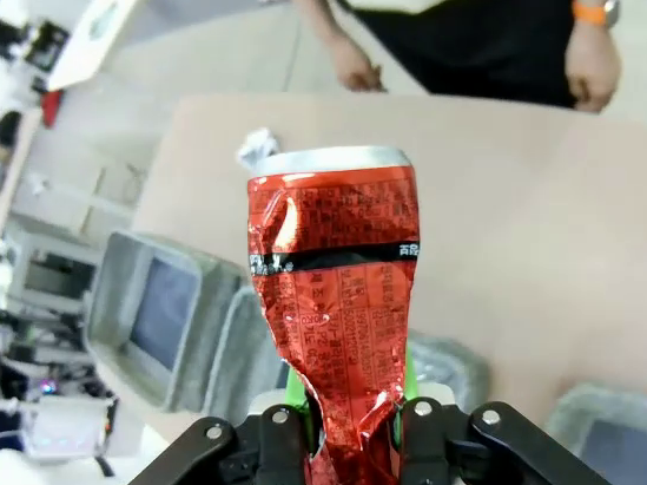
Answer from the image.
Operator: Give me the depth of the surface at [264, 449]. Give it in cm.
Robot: Roughly 10 centimeters.
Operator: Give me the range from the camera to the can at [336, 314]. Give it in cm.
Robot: Roughly 11 centimeters.
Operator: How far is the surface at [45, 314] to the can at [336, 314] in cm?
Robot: Roughly 220 centimeters.
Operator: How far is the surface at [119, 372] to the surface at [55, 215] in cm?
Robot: Roughly 274 centimeters.
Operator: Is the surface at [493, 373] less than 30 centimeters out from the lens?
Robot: No.
